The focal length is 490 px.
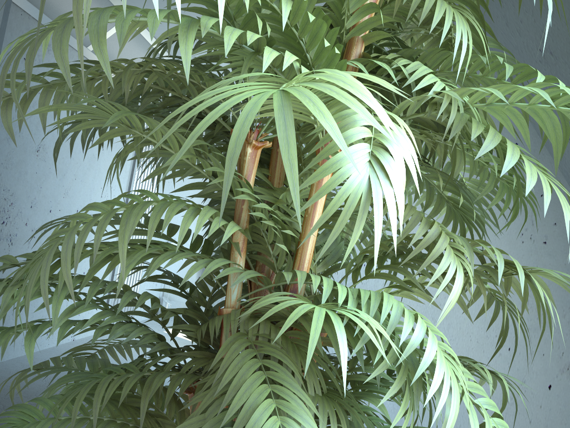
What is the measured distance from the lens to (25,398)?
6.31 feet

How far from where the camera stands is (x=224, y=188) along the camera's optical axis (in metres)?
0.25

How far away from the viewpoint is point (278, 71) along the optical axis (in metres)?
0.61

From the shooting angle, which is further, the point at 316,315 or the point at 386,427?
the point at 386,427

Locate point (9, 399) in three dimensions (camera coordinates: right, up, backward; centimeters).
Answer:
(-108, -72, -193)

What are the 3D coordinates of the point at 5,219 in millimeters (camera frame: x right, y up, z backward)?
(-1135, -24, -2004)

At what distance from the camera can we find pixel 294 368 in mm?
593

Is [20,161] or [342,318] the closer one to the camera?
[342,318]

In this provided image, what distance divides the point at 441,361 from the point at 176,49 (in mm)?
638

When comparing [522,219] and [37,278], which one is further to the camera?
[522,219]

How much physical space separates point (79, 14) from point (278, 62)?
0.29m

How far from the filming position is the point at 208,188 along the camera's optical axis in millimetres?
743

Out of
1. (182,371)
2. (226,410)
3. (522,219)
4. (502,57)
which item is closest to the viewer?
(226,410)

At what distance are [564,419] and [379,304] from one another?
4.57 ft

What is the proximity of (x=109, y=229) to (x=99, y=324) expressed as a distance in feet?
4.21

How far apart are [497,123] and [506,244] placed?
43 centimetres

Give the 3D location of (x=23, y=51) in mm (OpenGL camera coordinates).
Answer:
(-223, 139, -422)

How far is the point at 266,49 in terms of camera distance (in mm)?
525

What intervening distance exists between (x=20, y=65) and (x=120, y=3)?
495 millimetres

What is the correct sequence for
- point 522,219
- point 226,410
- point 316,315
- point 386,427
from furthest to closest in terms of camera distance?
point 522,219 > point 386,427 > point 226,410 > point 316,315

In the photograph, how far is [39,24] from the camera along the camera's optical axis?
13.4 inches

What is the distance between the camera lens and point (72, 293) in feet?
1.87

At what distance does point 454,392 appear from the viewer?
51cm
